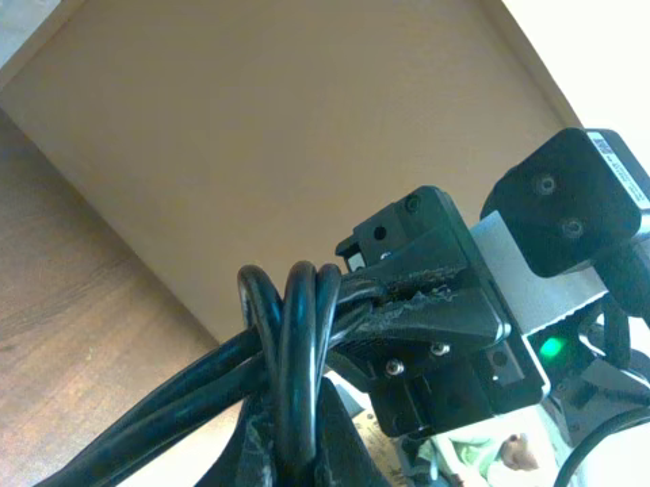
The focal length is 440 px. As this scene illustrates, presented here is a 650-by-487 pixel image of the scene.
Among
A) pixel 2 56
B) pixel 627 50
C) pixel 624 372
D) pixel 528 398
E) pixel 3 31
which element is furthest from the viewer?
pixel 627 50

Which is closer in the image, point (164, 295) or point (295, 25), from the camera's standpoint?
point (295, 25)

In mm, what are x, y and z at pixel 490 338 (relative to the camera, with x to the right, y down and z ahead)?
(60, 35, 162)

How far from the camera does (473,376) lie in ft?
0.593

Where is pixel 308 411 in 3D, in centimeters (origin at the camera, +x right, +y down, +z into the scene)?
(-0.3, 2.8, 7.2)

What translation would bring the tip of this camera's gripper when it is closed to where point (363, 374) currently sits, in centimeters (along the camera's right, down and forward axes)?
(2.0, 1.8, 8.1)

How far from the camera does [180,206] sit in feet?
2.766

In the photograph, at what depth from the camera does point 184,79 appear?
789 mm

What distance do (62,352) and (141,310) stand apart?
20.2 cm

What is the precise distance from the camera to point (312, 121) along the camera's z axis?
800 millimetres

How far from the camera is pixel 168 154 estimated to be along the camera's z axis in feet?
2.692

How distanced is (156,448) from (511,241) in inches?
5.82

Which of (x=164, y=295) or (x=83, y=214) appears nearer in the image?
(x=83, y=214)

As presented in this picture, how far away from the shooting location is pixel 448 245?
0.179 meters

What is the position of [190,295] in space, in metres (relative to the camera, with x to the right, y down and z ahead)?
(-0.275, 0.106, 0.886)

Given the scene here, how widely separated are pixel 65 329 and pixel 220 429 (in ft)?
0.995

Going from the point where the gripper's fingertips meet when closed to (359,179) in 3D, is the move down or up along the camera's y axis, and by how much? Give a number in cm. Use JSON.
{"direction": "up", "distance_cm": 15.3}

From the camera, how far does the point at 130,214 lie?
848 mm

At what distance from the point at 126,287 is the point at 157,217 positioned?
155 millimetres

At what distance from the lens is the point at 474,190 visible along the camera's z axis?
818mm

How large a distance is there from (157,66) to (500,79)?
23.90 inches

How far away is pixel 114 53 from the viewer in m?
0.781

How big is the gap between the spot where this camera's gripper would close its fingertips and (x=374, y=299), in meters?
0.062

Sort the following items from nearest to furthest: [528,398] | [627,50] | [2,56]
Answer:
[528,398] → [2,56] → [627,50]

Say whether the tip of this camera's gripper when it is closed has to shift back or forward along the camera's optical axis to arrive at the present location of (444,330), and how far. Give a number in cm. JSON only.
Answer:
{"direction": "forward", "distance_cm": 5.8}

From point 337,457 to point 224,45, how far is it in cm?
82.8

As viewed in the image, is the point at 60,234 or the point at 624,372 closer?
the point at 624,372
